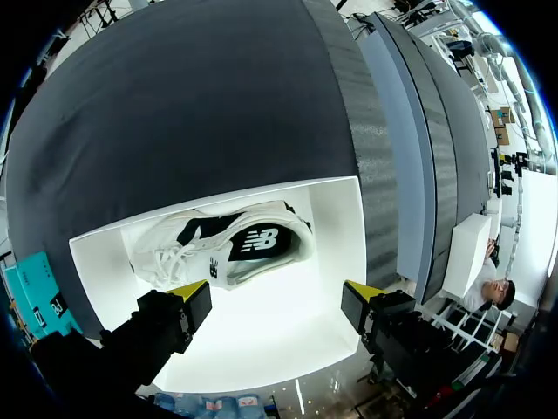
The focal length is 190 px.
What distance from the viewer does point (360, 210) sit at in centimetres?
19.4

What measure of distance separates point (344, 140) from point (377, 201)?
15.4cm

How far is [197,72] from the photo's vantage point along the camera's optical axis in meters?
0.249

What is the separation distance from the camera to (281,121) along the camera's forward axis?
0.300m

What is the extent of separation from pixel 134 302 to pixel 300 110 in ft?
1.566

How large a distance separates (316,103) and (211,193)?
10.26 inches

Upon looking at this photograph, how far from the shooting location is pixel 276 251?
0.279 meters

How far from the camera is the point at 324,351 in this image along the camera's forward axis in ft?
0.862

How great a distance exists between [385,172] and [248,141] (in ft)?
1.023

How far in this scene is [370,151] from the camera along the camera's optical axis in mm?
352

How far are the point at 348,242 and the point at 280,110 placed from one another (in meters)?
0.251

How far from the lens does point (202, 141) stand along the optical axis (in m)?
0.274

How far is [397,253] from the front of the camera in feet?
1.357

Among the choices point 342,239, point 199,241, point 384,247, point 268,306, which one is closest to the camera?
point 199,241

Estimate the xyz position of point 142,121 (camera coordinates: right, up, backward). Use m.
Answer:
(-0.248, 0.169, -0.239)

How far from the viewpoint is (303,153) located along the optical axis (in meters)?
0.316

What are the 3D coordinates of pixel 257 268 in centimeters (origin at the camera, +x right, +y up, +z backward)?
(-2.8, -7.6, -24.9)

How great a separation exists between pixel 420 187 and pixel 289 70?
0.576 m

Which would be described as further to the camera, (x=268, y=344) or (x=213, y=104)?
(x=268, y=344)

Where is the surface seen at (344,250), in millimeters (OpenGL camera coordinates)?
(95, -51, -246)

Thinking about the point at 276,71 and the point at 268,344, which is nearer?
the point at 276,71

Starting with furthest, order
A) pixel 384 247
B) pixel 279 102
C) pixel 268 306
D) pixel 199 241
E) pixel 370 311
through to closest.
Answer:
pixel 384 247 > pixel 268 306 > pixel 279 102 > pixel 199 241 > pixel 370 311

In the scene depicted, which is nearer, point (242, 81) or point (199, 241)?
point (199, 241)
